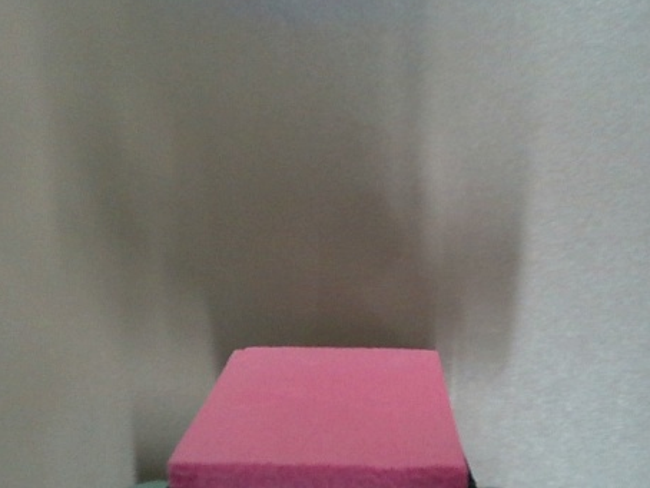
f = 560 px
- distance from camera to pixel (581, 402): 16 cm.
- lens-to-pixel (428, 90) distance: 16 cm.
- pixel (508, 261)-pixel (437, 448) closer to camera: Pixel (437, 448).
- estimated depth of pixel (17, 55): 18 cm.
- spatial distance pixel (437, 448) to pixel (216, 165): 11 cm.
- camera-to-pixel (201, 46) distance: 17 cm.
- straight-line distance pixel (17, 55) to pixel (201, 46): 6 cm.
